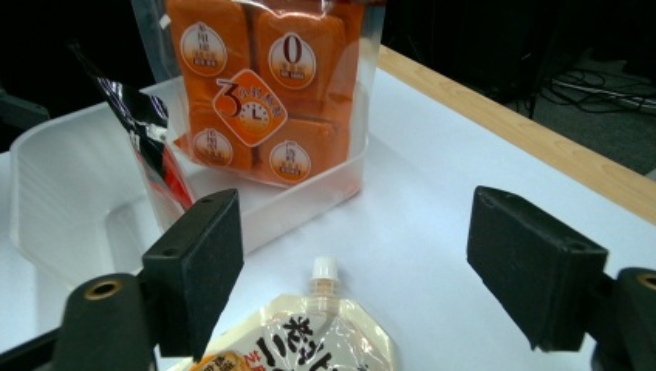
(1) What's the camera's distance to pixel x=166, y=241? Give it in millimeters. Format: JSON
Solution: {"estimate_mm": 70}
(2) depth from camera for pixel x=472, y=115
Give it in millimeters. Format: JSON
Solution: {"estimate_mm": 392}
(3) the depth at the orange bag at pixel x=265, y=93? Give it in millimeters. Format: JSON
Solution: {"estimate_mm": 251}
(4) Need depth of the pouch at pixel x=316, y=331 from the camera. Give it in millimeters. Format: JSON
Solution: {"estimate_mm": 209}
